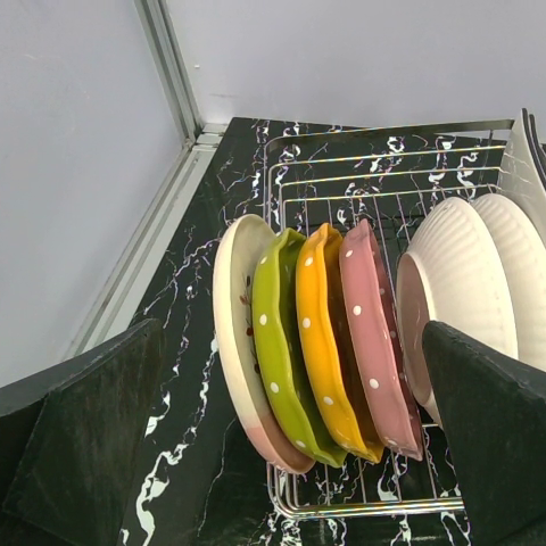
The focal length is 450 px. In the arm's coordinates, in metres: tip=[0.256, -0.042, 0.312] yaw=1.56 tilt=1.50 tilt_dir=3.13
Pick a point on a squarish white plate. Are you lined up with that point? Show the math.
Squarish white plate: pixel (522, 253)
Where the gripper would land if lowered vertically: (322, 501)
Gap right in the picture ≈ 0.135 m
Gap up in the picture ≈ 0.106 m
Picture right, in the arm's axes = (cos(yaw), sin(yaw)) = (cos(1.56), sin(1.56)) = (0.011, 1.000)
Picture up, in the arm's axes = (-sin(yaw), cos(yaw)) = (-1.000, 0.011)
Move = gap right × picture right + gap up × picture up = 0.135 × (0.011, 1.000) + 0.106 × (-1.000, 0.011) = (-0.105, 0.136) m
New position = tip + move = (0.256, -0.042) + (-0.105, 0.136) = (0.151, 0.094) m
Distance to move = √((-0.105)² + 0.136²) = 0.172 m
Lined up (within 0.02 m)? 0.172 ≥ 0.02, so no
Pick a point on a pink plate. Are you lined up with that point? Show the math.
Pink plate: pixel (365, 283)
Where the gripper would land if lowered vertically: (322, 501)
Gap right in the picture ≈ 0.036 m
Gap up in the picture ≈ 0.097 m
Picture right, in the arm's axes = (cos(yaw), sin(yaw)) = (cos(1.56), sin(1.56)) = (0.011, 1.000)
Picture up, in the arm's axes = (-sin(yaw), cos(yaw)) = (-1.000, 0.011)
Move = gap right × picture right + gap up × picture up = 0.036 × (0.011, 1.000) + 0.097 × (-1.000, 0.011) = (-0.097, 0.037) m
New position = tip + move = (0.256, -0.042) + (-0.097, 0.037) = (0.159, -0.005) m
Distance to move = √((-0.097)² + 0.037²) = 0.104 m
Lined up (within 0.02 m)? 0.104 ≥ 0.02, so no
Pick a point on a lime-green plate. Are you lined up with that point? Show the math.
Lime-green plate: pixel (280, 355)
Where the gripper would land if lowered vertically: (322, 501)
Gap right in the picture ≈ -0.021 m
Gap up in the picture ≈ 0.055 m
Picture right, in the arm's axes = (cos(yaw), sin(yaw)) = (cos(1.56), sin(1.56)) = (0.011, 1.000)
Picture up, in the arm's axes = (-sin(yaw), cos(yaw)) = (-1.000, 0.011)
Move = gap right × picture right + gap up × picture up = -0.021 × (0.011, 1.000) + 0.055 × (-1.000, 0.011) = (-0.055, -0.020) m
New position = tip + move = (0.256, -0.042) + (-0.055, -0.020) = (0.201, -0.062) m
Distance to move = √((-0.055)² + (-0.020)²) = 0.059 m
Lined up (within 0.02 m)? 0.059 ≥ 0.02, so no
